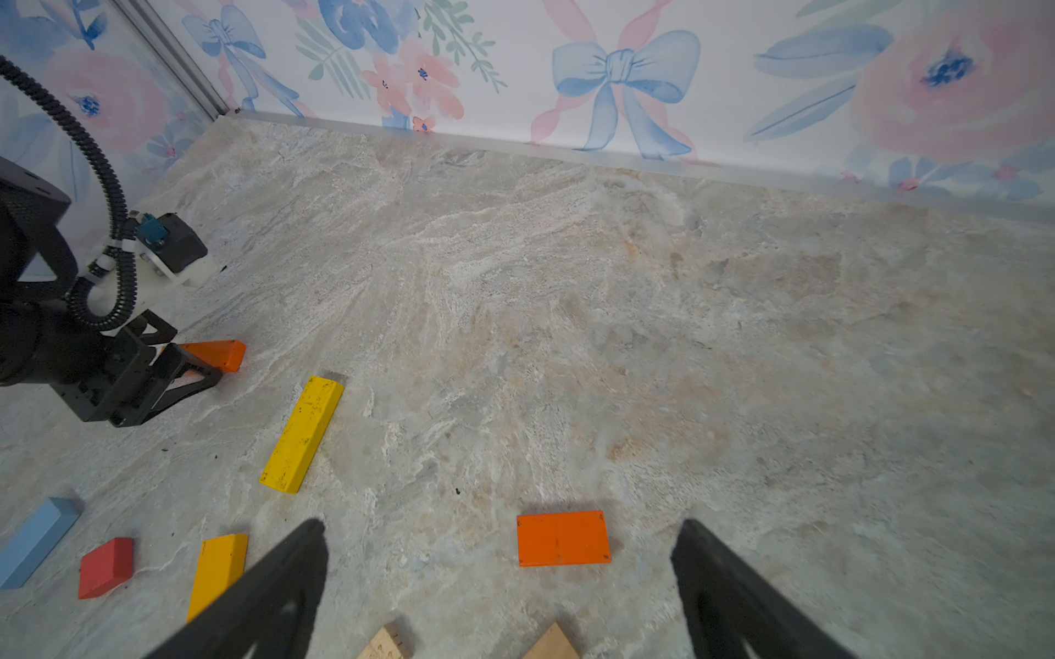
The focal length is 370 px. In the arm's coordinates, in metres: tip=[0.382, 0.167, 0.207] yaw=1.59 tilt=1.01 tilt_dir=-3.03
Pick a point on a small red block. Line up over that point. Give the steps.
Small red block: at (107, 564)
Spot straight below the gripper: (546, 557)
Error right in the picture ≈ -0.347 m
Error up in the picture ≈ -0.006 m
Picture right, in the arm's axes = (cos(yaw), sin(yaw)) = (cos(1.59), sin(1.59)) = (-0.019, 1.000)
Picture up, in the arm's axes = (-sin(yaw), cos(yaw)) = (-1.000, -0.019)
Move = error right × picture right + error up × picture up = -0.347 × (-0.019, 1.000) + (-0.006) × (-1.000, -0.019) = (0.013, -0.347) m
New position = tip + move = (0.382, 0.167) + (0.013, -0.347) = (0.395, -0.180) m
Length of the move = √(0.013² + (-0.347)²) = 0.347 m
Lined up before moving (within 0.02 m)? 0.347 ≥ 0.02, so no
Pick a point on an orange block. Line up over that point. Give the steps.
Orange block: at (566, 539)
Spot straight below the gripper: (546, 557)
Error right in the picture ≈ 0.014 m
Error up in the picture ≈ 0.010 m
Picture right, in the arm's axes = (cos(yaw), sin(yaw)) = (cos(1.59), sin(1.59)) = (-0.019, 1.000)
Picture up, in the arm's axes = (-sin(yaw), cos(yaw)) = (-1.000, -0.019)
Move = error right × picture right + error up × picture up = 0.014 × (-0.019, 1.000) + 0.010 × (-1.000, -0.019) = (-0.010, 0.014) m
New position = tip + move = (0.382, 0.167) + (-0.010, 0.014) = (0.372, 0.181) m
Length of the move = √((-0.010)² + 0.014²) = 0.017 m
Lined up before moving (within 0.02 m)? 0.017 < 0.02, so yes
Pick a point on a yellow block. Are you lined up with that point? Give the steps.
Yellow block: at (309, 419)
Spot straight below the gripper: (546, 557)
Error right in the picture ≈ -0.199 m
Error up in the picture ≈ 0.096 m
Picture right, in the arm's axes = (cos(yaw), sin(yaw)) = (cos(1.59), sin(1.59)) = (-0.019, 1.000)
Picture up, in the arm's axes = (-sin(yaw), cos(yaw)) = (-1.000, -0.019)
Move = error right × picture right + error up × picture up = -0.199 × (-0.019, 1.000) + 0.096 × (-1.000, -0.019) = (-0.092, -0.201) m
New position = tip + move = (0.382, 0.167) + (-0.092, -0.201) = (0.290, -0.034) m
Length of the move = √((-0.092)² + (-0.201)²) = 0.221 m
Lined up (within 0.02 m)? 0.221 ≥ 0.02, so no
